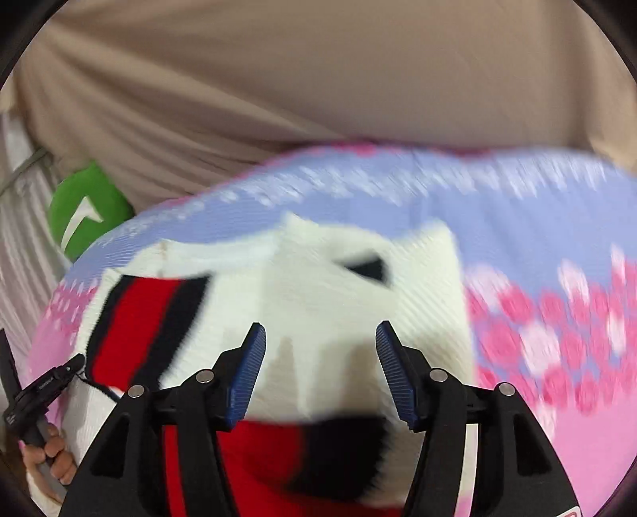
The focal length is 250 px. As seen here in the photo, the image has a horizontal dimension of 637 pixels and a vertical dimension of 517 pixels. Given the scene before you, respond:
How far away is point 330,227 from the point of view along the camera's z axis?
23.0 cm

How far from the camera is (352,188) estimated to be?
0.864 feet

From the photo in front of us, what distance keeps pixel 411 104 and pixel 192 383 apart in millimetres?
351

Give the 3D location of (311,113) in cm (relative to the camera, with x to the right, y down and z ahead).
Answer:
(-1.1, -21.4, 29.6)

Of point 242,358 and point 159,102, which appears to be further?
point 159,102

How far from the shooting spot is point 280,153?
0.414 m

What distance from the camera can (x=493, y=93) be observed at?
197 mm

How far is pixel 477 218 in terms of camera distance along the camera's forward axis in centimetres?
18.7

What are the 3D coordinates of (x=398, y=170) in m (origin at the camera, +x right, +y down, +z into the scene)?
(0.094, -0.115, 0.268)

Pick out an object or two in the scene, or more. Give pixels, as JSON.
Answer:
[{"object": "sweater", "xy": [319, 294]}]

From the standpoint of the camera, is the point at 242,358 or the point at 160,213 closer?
the point at 242,358

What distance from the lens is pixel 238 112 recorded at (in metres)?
0.300

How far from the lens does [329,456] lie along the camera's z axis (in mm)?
103

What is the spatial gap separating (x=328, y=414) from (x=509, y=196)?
0.253 metres

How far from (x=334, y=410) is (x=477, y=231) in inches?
7.10

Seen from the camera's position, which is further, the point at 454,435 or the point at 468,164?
the point at 468,164

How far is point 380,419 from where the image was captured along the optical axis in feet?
0.364

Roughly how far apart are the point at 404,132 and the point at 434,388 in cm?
33.4
